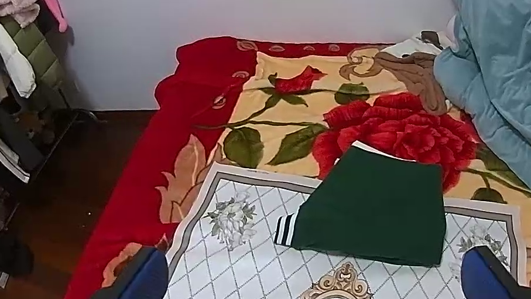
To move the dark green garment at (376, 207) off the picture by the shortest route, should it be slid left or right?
right
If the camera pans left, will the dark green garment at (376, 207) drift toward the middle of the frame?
no
